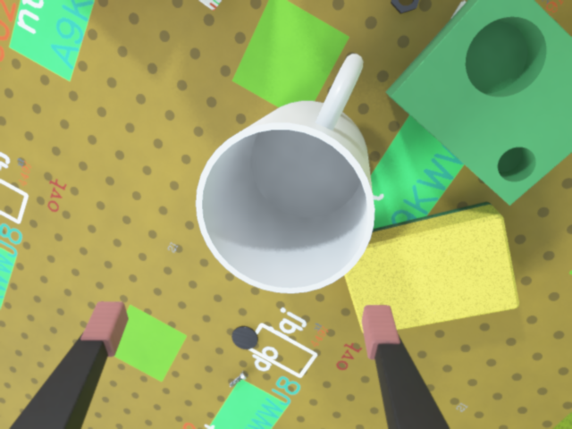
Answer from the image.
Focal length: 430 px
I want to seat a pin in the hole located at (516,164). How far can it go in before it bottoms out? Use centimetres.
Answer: 2.3
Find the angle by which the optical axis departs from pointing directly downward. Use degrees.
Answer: 22
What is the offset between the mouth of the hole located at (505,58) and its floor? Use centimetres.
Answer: 2.8
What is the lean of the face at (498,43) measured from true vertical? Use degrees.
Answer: 90
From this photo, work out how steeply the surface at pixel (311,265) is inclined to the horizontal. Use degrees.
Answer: 90
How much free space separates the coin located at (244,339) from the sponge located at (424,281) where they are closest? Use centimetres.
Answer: 9.4
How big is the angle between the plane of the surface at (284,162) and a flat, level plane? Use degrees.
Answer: 0
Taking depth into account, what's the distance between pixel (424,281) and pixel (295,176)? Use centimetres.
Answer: 11.8
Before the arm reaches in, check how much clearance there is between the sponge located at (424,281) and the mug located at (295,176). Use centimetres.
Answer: 1.9
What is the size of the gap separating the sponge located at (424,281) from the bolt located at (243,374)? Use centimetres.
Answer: 12.2
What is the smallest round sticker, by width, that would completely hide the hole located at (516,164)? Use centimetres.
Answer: 2.1
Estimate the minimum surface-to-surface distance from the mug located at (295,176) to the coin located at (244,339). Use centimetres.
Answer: 11.1
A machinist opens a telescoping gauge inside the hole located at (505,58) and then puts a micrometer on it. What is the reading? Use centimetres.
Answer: 4.1
